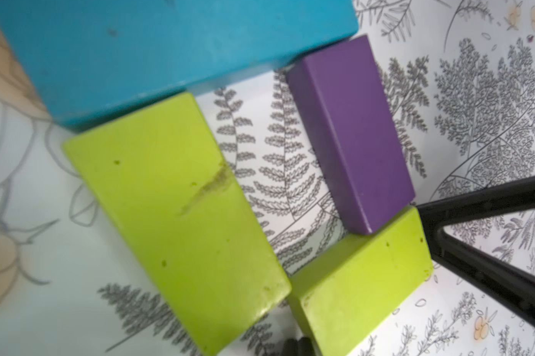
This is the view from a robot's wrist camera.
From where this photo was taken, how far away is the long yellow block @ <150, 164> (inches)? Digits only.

2.4

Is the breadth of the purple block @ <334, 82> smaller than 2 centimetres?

Nope.

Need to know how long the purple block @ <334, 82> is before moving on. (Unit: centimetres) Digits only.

6.0

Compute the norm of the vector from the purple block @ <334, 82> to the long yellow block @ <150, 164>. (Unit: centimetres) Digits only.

5.9

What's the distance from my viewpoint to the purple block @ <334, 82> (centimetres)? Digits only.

8.3

